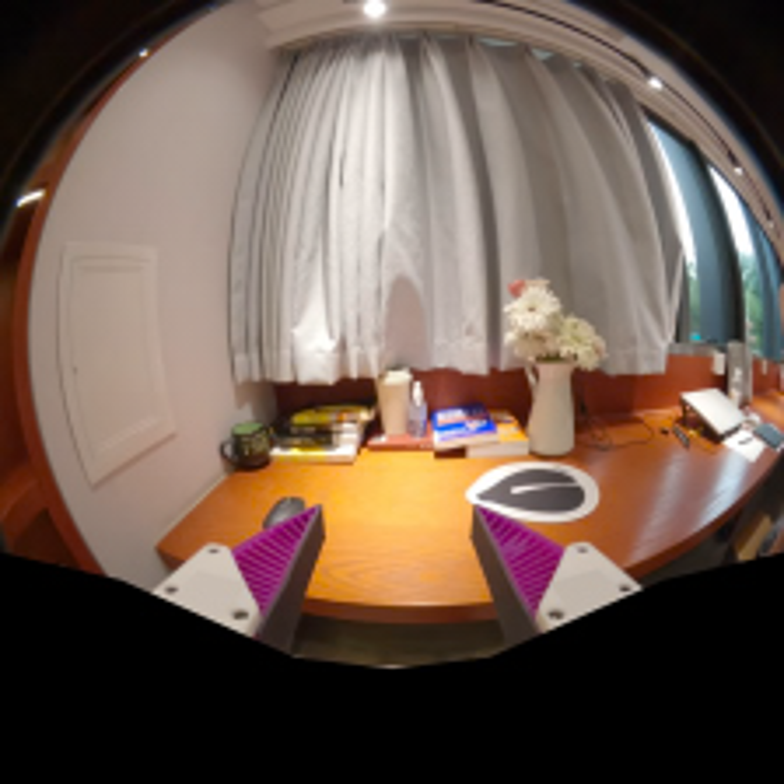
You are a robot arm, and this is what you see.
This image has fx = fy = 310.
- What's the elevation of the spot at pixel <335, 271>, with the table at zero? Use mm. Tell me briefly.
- The spot at pixel <335, 271> is 431 mm above the table.
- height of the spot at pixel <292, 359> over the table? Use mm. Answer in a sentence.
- Measured up from the table, the spot at pixel <292, 359> is at 246 mm.
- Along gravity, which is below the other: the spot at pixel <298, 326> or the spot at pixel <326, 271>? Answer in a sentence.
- Of the spot at pixel <298, 326> and the spot at pixel <326, 271>, the spot at pixel <298, 326> is lower.
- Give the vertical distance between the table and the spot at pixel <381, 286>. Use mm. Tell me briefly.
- The spot at pixel <381, 286> is 390 mm above the table.
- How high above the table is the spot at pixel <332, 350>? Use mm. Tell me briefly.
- The spot at pixel <332, 350> is 260 mm above the table.
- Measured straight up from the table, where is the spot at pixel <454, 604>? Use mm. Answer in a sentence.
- Relative to the table, the height of the spot at pixel <454, 604> is 0 mm.
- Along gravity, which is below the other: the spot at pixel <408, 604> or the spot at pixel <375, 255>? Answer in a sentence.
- Of the spot at pixel <408, 604> and the spot at pixel <375, 255>, the spot at pixel <408, 604> is lower.
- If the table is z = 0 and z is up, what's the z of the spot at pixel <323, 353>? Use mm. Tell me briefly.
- The spot at pixel <323, 353> is 255 mm above the table.
